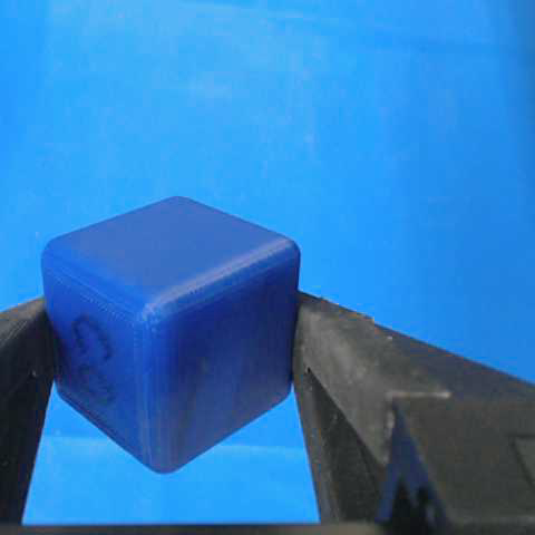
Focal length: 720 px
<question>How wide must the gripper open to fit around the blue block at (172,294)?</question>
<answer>Roughly 4.8 cm</answer>
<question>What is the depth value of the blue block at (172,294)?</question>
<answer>Roughly 12.3 cm</answer>
